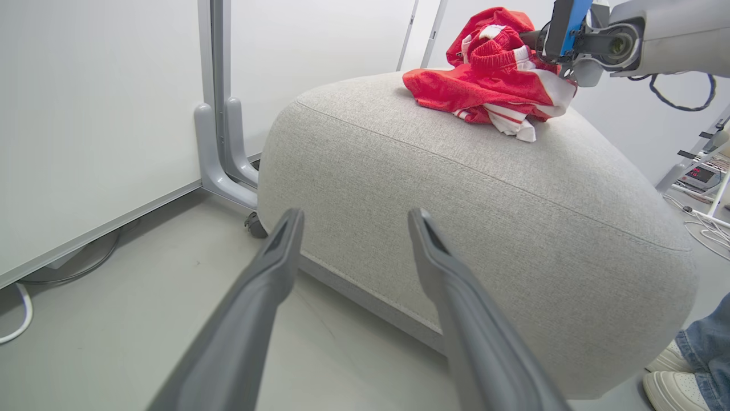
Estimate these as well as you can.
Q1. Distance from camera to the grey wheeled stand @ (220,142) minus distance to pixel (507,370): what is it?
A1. 0.574 m

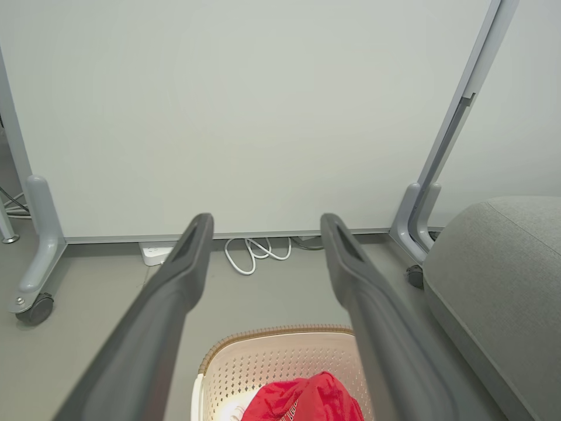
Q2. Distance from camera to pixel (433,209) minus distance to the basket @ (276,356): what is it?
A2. 0.437 m

